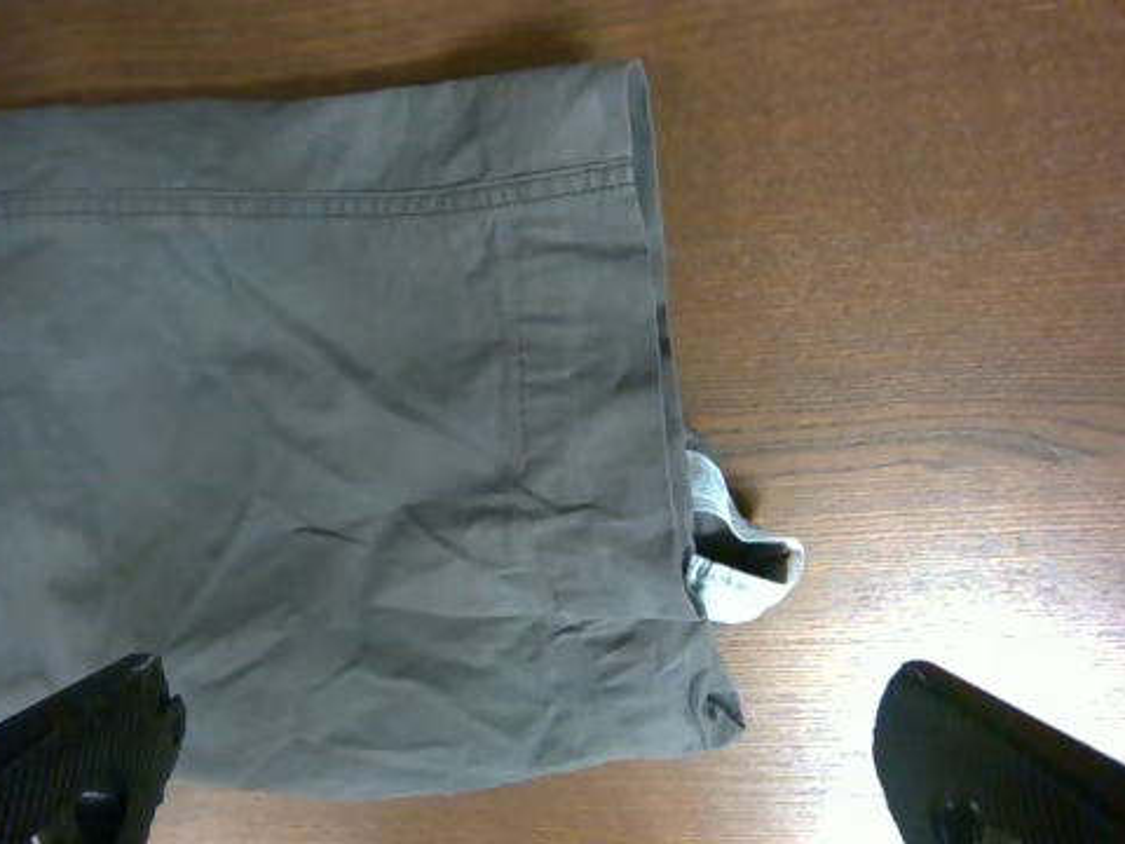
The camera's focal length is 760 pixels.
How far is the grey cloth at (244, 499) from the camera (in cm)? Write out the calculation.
True size ≈ 30.4 cm
Endpoints: (216, 105), (266, 785)
Apparent size = √((266 - 216)² + (785 - 105)²) = 682 px
Distance = focal length · true size / apparent size = 760 · 30.4 / 682 = 33.9 cm
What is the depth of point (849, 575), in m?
0.316
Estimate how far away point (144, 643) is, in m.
0.354
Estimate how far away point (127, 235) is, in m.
0.328
